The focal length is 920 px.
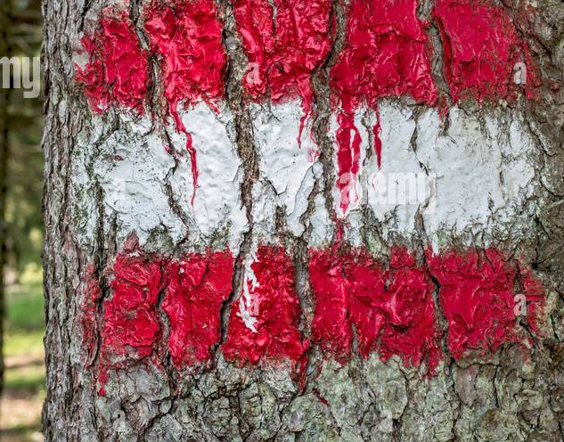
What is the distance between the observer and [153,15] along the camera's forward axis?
1.33m

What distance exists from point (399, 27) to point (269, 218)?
1.04 ft

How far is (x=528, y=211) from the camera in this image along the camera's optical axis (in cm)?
129

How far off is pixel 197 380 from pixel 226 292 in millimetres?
135

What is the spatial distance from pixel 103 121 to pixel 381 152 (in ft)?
1.37

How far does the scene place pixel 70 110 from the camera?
1446 millimetres

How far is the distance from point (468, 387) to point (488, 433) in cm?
7

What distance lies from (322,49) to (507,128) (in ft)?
0.92

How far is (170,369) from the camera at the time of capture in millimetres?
1338

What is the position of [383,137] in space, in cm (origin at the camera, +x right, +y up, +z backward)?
(14, 11, -126)

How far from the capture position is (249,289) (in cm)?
129

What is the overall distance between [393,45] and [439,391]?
0.48 m

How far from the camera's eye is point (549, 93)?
131cm

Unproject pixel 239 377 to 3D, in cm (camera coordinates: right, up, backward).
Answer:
(-6, -22, -130)

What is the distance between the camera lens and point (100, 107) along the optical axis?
4.56 feet

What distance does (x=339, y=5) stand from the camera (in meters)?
1.26

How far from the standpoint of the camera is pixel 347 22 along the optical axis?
1262 mm

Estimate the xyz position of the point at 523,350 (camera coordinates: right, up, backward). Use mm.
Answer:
(345, -186, -1292)
